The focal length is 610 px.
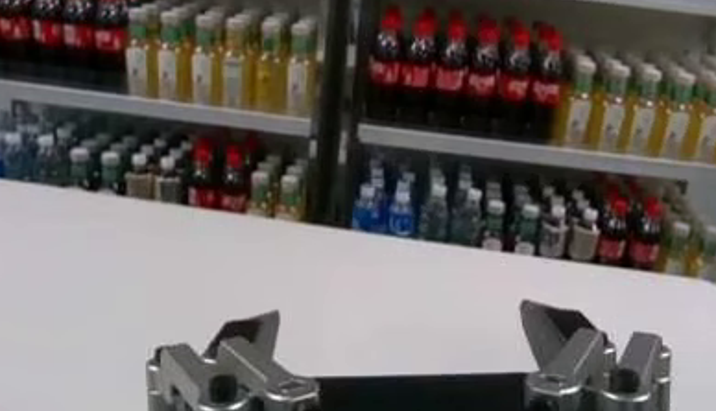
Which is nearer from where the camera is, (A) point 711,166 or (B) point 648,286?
(B) point 648,286

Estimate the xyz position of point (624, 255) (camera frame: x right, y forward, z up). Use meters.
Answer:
(0.628, 1.409, -0.117)

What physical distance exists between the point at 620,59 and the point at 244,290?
3.856 feet

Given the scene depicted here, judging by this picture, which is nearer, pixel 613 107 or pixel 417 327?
pixel 417 327

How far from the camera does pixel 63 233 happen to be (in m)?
0.605

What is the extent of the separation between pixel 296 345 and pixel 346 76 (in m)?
0.850

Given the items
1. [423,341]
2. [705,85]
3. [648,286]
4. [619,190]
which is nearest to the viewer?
[423,341]

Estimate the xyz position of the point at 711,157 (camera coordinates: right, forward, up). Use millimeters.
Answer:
(785, 1310, 106)

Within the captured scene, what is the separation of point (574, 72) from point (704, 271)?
56.2 centimetres

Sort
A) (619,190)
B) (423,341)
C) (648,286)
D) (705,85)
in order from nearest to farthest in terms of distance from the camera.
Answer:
(423,341), (648,286), (705,85), (619,190)

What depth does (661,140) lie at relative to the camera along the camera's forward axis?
4.301 feet

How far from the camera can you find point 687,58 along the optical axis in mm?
1472

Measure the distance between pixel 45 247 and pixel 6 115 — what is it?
1274 millimetres

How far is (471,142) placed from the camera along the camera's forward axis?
1.331 meters

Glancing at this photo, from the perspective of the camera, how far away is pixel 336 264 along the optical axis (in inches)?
23.56

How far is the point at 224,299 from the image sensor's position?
52.3 centimetres

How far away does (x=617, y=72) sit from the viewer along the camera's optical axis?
127.3 cm

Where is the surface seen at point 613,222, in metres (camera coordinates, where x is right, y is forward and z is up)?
(0.586, 1.371, -0.038)

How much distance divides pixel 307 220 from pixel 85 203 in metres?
0.718

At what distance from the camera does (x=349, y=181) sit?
4.462ft

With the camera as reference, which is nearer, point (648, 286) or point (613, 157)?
point (648, 286)

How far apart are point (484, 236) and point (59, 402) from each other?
44.30 inches

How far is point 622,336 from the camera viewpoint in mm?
523
